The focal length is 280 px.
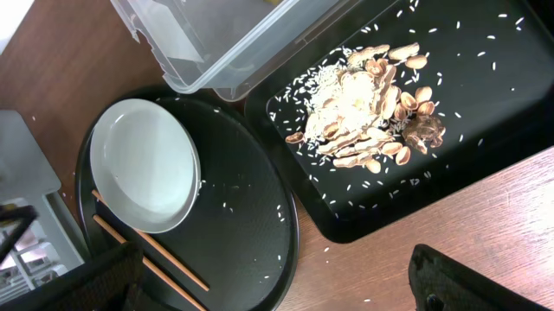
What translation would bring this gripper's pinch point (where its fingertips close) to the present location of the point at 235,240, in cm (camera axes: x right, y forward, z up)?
(-5.1, 27.8, -7.9)

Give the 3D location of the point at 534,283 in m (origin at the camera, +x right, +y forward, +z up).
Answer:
(0.251, 0.270, -0.125)

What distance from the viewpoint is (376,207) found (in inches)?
12.03

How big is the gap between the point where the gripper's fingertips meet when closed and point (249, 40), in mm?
177

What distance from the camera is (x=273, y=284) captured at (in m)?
0.364

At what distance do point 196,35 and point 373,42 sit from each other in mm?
207

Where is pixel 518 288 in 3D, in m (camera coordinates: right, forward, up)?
(0.241, 0.275, -0.133)

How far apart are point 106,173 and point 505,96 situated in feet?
1.641

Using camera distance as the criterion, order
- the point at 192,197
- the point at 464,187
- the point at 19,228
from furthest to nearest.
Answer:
the point at 192,197 > the point at 19,228 > the point at 464,187

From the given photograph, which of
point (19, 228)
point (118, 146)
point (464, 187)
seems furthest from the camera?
point (118, 146)

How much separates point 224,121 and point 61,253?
13.17 inches

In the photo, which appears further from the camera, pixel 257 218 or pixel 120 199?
pixel 120 199

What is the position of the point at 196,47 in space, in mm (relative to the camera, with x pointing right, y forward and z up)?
(-91, 327, 125)

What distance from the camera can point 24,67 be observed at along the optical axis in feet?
1.521

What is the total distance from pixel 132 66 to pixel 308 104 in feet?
0.842

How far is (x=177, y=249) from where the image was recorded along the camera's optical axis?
40.9 cm

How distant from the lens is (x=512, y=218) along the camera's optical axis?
0.267 m

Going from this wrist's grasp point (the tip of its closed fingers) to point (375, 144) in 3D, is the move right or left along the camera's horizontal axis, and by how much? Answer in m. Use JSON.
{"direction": "right", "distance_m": 0.105}

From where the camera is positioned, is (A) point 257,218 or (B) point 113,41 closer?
(A) point 257,218

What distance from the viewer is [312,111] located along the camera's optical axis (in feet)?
1.019

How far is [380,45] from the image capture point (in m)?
0.280

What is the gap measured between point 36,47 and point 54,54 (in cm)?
4.2

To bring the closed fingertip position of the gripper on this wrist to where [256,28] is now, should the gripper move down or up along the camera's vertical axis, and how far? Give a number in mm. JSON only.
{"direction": "up", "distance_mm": 132}

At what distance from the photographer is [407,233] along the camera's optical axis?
30.2cm

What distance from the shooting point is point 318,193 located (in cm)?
32.5

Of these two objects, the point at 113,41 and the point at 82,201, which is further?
the point at 82,201

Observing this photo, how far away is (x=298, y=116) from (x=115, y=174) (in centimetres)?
29.8
